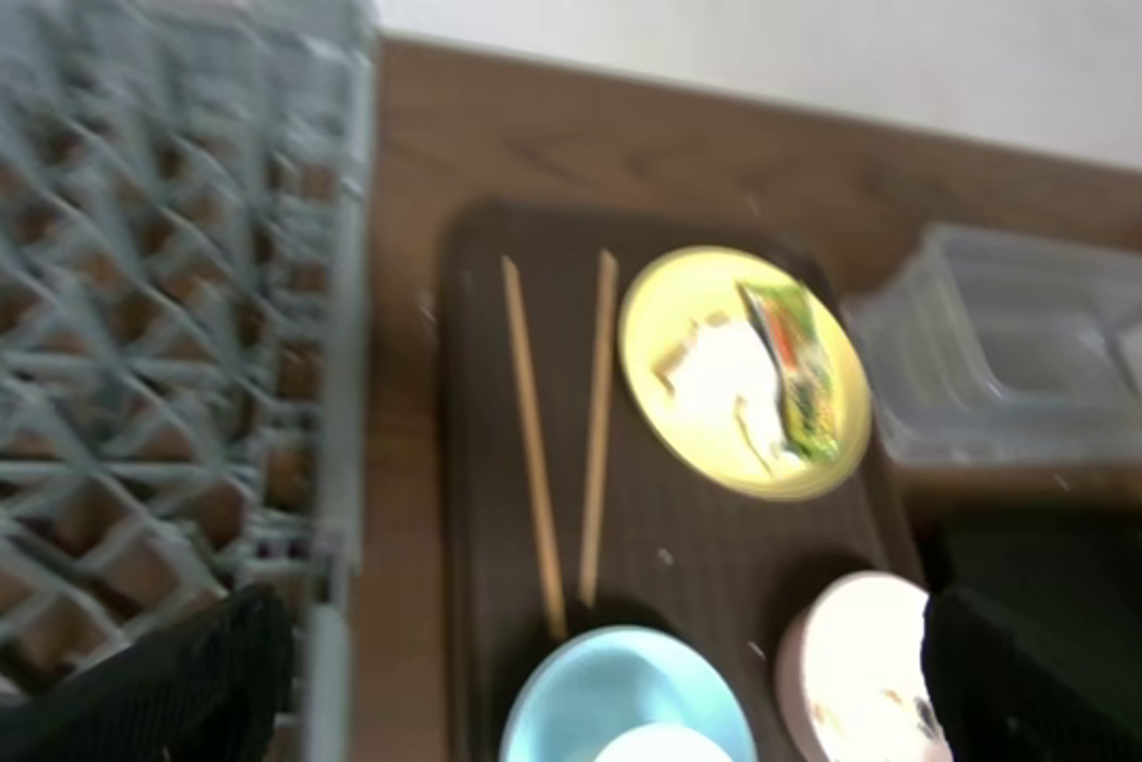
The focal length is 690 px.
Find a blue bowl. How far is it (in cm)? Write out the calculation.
Location: (597, 678)
Endpoints: (521, 694), (732, 694)
Apparent size = 732 - 521 = 211 px
Actual size ~ 10.1 cm
Depth = focal length * actual size / apparent size = 690 * 10.1 / 211 = 33.0 cm
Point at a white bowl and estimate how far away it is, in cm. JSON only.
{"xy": [859, 667], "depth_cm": 39.9}
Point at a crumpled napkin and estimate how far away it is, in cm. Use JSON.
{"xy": [715, 382], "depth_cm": 47.0}
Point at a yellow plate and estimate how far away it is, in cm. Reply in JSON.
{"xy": [652, 331], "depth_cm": 47.0}
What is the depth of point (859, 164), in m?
0.65
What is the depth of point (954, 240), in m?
0.47
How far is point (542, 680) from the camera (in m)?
0.32
